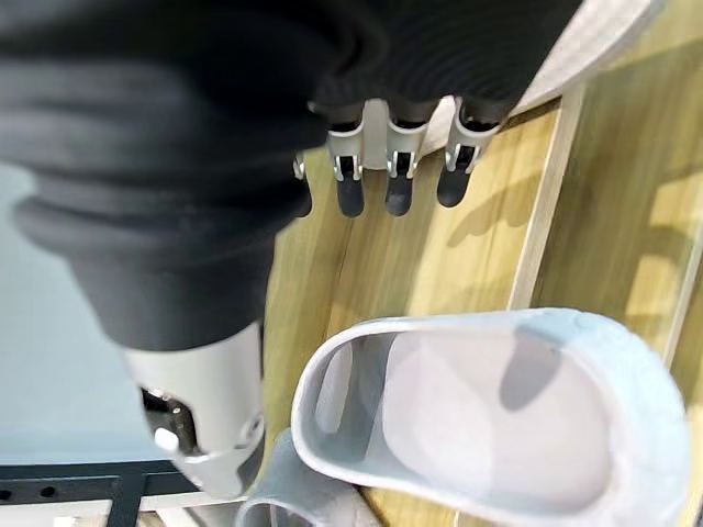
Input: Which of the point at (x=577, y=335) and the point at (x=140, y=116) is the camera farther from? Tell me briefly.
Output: The point at (x=577, y=335) is deeper.
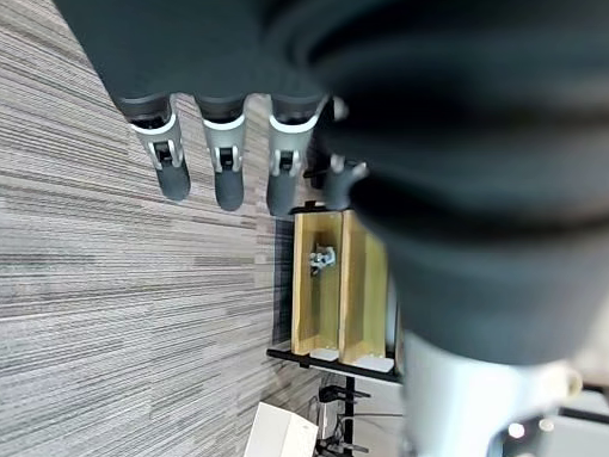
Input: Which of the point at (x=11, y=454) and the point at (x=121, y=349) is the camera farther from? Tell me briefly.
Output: The point at (x=121, y=349) is deeper.
